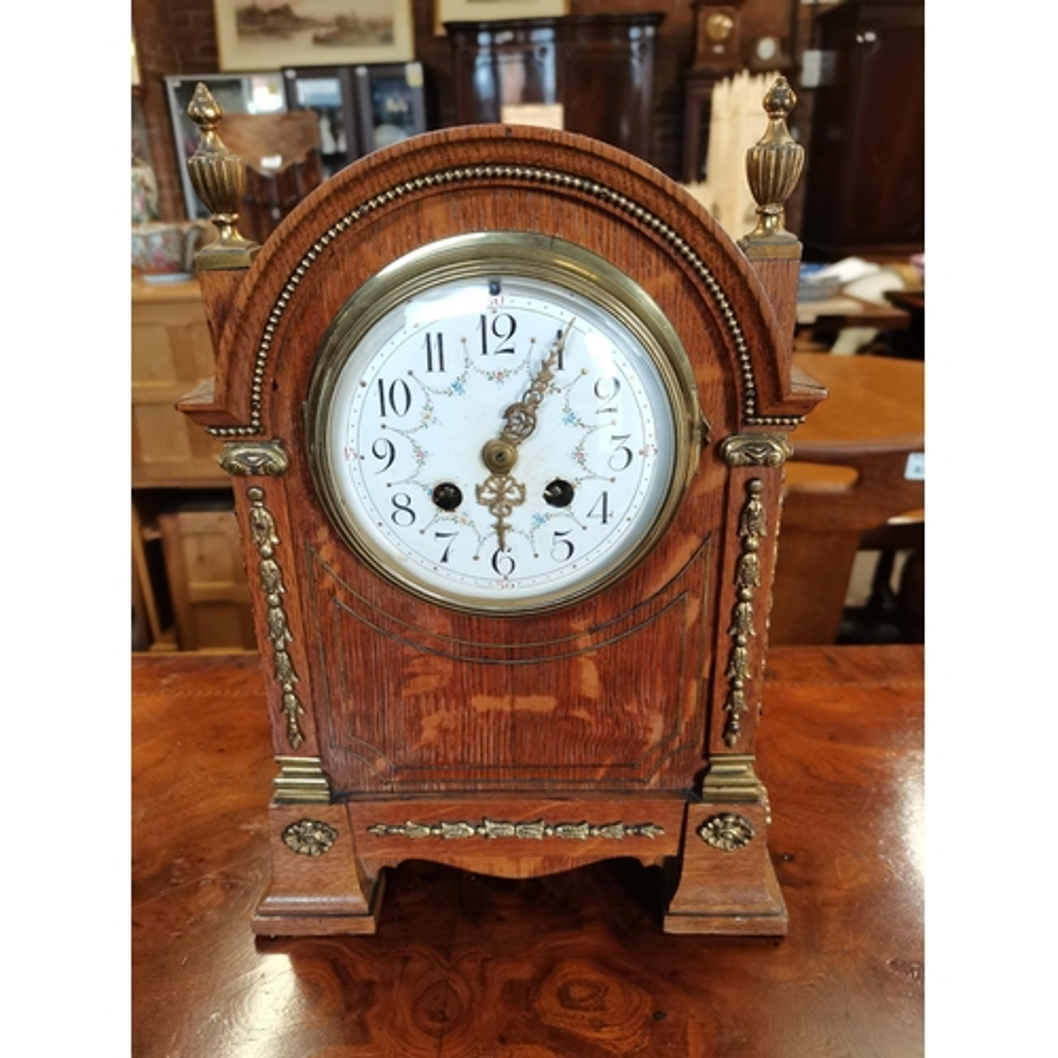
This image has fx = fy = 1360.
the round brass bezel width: 169 mm
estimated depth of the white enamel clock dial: 621 mm
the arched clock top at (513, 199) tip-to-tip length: 255 mm
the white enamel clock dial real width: 170 mm
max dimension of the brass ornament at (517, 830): 152 mm
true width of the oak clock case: 251 mm
